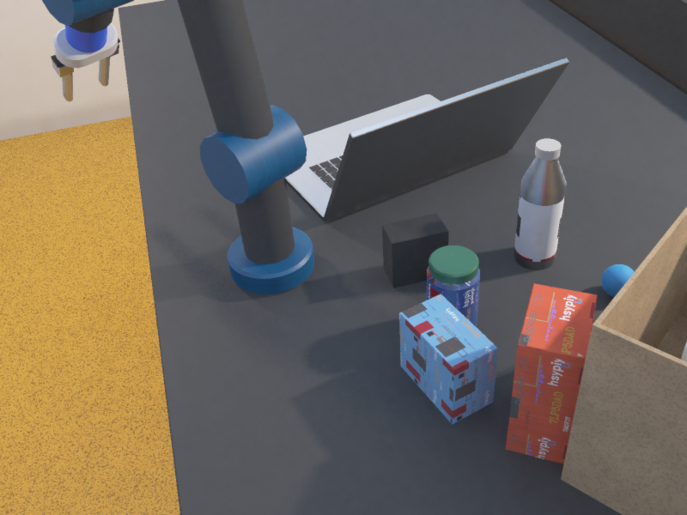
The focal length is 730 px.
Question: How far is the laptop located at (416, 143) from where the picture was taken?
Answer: about 40.0 inches

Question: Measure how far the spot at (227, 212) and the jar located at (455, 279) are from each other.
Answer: about 17.6 inches

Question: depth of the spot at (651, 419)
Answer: about 24.4 inches

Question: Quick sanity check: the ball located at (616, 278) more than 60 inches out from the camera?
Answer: no

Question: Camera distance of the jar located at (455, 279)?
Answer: about 33.0 inches

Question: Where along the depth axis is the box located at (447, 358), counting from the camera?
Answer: about 30.0 inches

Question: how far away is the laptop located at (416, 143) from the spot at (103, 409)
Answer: about 55.1 inches

